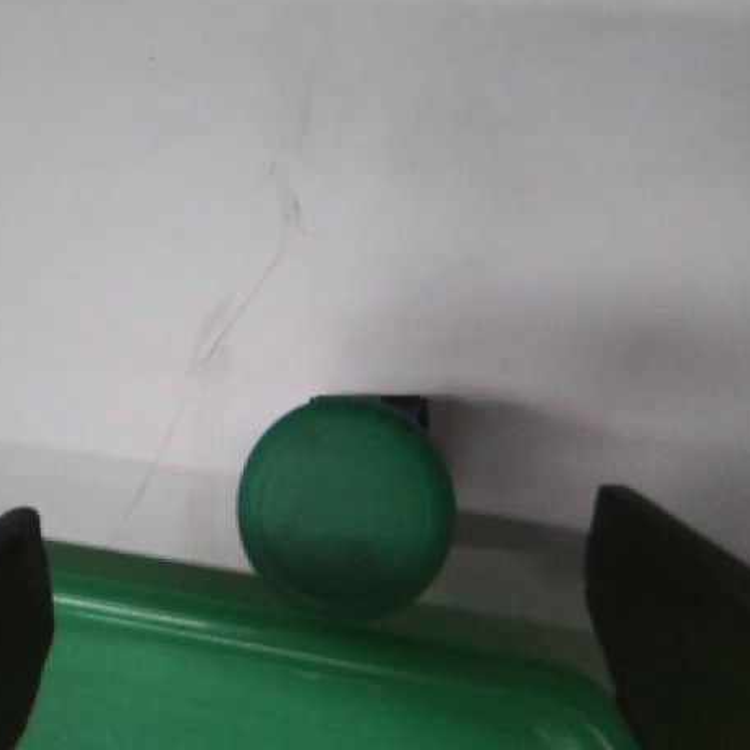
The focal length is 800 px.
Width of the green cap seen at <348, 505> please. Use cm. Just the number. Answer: 4
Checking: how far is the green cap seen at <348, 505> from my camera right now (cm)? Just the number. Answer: 14
